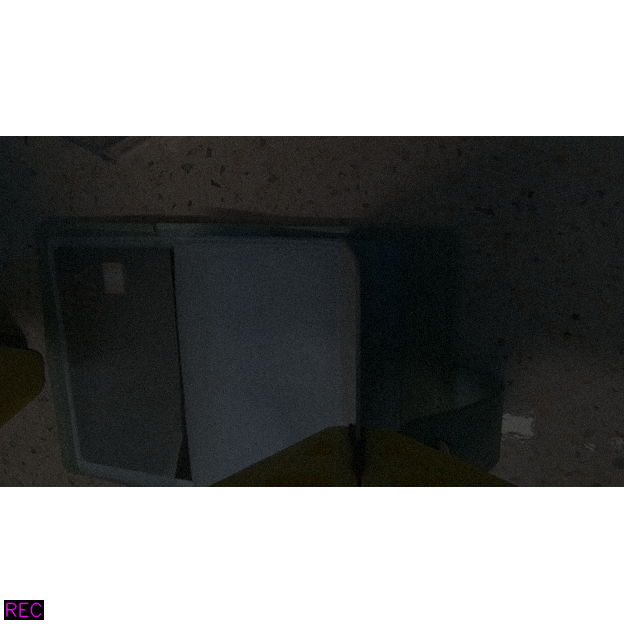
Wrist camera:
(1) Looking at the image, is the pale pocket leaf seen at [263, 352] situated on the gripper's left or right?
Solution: I'd say left.
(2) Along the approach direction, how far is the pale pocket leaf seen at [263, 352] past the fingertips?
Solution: Roughly 0.047 m ahead of the tips.
